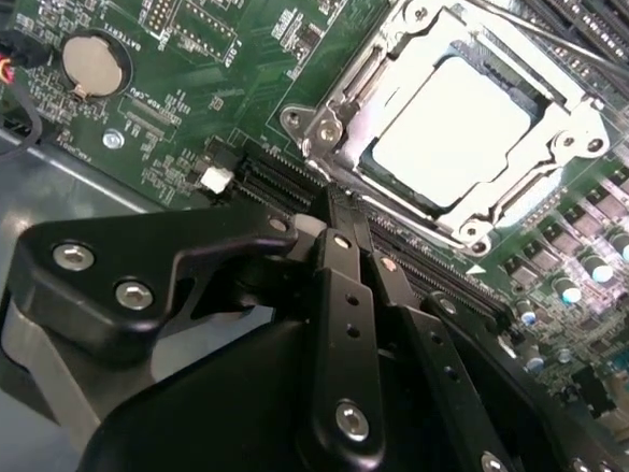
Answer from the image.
1. Report the depth value at the cpu cover at (x=570, y=130). [cm]
The scene depth at the cpu cover at (x=570, y=130) is 14.7 cm.
2. I'm trying to tell which is farther from the camera, pixel (x=525, y=299) or pixel (x=117, y=27).
Of pixel (x=525, y=299) and pixel (x=117, y=27), the more distant from the viewpoint is pixel (x=525, y=299).
3. Does the green motherboard at (x=182, y=55) appear closer to the camera than pixel (x=301, y=192) in this picture?
yes
4. How far does the camera sit from pixel (x=329, y=143) (cm)?
Pixel (x=329, y=143) has a depth from the camera of 15.1 cm.
5. Pixel (x=481, y=273): less than 10 cm from camera?
no
